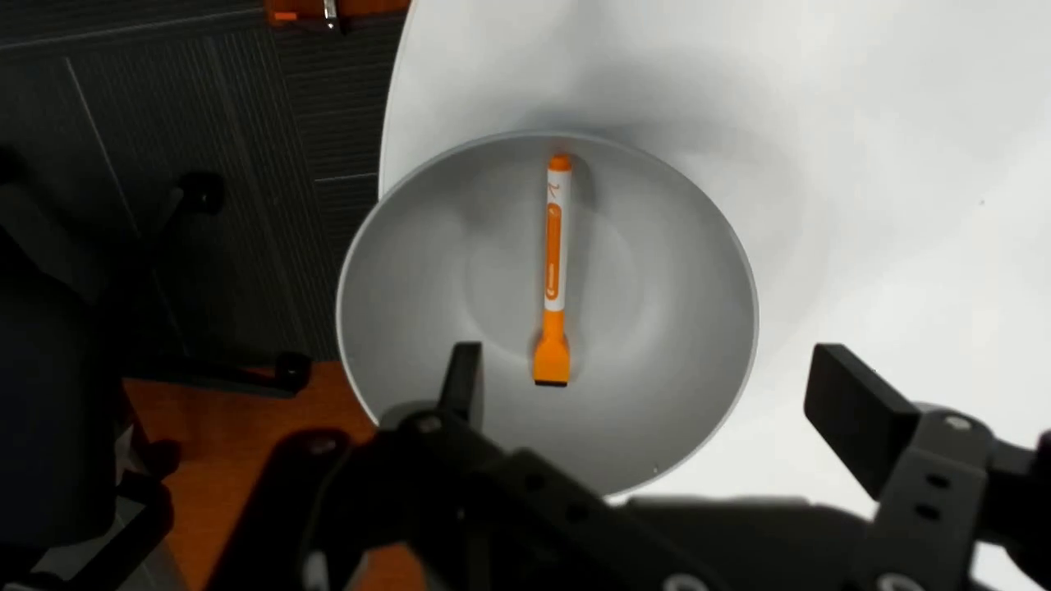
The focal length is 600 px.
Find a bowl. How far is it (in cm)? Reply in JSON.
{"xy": [674, 287], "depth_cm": 29.3}
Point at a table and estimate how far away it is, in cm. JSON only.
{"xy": [886, 180], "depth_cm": 27.6}
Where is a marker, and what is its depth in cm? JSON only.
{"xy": [556, 263], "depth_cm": 28.4}
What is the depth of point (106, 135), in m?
1.047
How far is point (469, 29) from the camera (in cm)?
25.9
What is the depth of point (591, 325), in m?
0.315
